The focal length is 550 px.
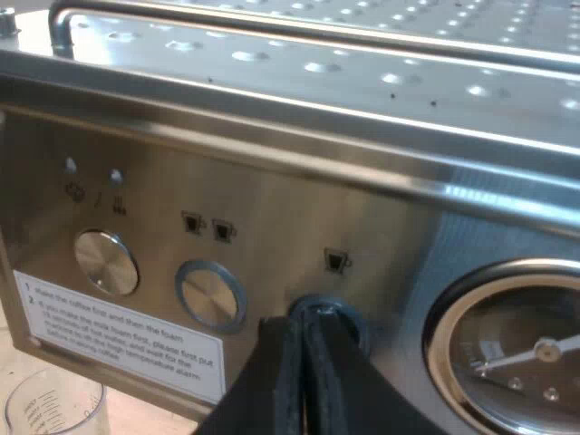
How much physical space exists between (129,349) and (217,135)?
7.4 centimetres

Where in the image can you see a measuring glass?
[50, 403]

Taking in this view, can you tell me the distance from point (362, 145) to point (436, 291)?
3.4cm

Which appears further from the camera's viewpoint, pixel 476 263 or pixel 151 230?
pixel 151 230

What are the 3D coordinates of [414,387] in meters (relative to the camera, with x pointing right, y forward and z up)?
(0.026, 0.124, -0.036)

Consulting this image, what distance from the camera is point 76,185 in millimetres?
135

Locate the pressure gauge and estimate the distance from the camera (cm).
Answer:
(517, 353), 11.3 cm

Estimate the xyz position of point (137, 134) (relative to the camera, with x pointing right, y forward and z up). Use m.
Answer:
(-0.035, 0.121, 0.020)

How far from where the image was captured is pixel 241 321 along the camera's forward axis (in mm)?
135

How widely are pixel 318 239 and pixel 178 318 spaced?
49 millimetres

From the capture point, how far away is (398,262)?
0.369 ft

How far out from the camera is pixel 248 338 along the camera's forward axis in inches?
5.38

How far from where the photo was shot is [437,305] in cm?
11.3

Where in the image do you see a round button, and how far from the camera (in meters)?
(353, 321), 0.122 meters

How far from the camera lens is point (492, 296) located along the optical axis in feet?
0.356

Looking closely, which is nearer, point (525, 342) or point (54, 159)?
point (525, 342)

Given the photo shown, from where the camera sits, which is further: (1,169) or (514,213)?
(1,169)

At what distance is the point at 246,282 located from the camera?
0.129 meters

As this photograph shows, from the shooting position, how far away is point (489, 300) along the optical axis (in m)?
0.109

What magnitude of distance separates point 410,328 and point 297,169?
42mm
